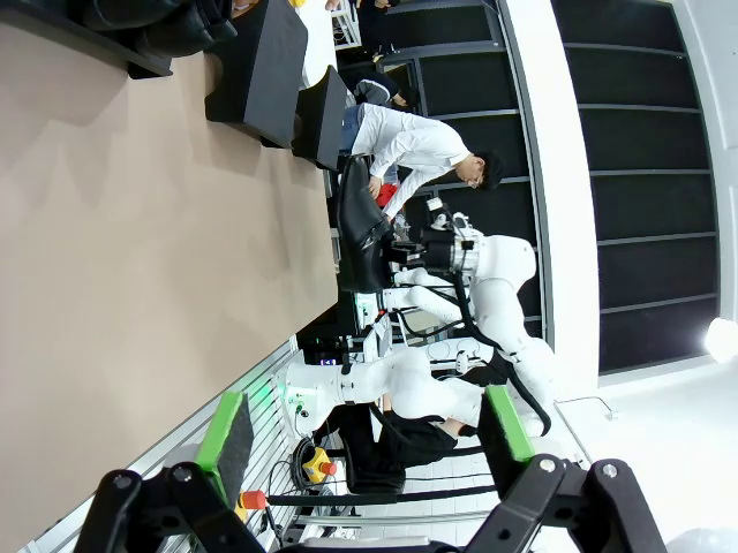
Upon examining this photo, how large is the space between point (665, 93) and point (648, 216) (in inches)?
55.22

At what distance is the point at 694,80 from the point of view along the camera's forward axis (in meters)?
3.237

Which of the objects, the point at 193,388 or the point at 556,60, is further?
the point at 556,60

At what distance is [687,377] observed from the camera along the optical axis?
356.1 cm

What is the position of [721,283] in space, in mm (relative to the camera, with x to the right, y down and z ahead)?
(3983, 13, 3514)

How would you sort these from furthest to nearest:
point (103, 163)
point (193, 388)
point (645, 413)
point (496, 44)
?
point (496, 44), point (645, 413), point (193, 388), point (103, 163)

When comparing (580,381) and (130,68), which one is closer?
(130,68)

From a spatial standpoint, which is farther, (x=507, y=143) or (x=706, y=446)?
(x=507, y=143)

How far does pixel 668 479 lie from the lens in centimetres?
237.5

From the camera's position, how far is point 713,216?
348.0 centimetres

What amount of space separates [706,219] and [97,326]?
5.157 m

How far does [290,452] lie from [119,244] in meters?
0.853

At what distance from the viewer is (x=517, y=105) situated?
399.3 centimetres

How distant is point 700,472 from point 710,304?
7.485 ft

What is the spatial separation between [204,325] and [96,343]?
0.199 metres

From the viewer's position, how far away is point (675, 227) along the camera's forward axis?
142.72 inches

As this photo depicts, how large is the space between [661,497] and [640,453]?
604 millimetres

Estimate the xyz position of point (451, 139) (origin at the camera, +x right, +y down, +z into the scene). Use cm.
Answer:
(48.5, -83.2, 231.0)

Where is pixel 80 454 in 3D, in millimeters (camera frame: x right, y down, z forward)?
(-238, 142, 267)

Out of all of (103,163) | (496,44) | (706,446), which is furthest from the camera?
(496,44)

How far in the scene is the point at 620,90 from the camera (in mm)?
3500

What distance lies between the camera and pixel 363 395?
1.071 m

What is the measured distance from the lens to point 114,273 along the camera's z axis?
0.350 m
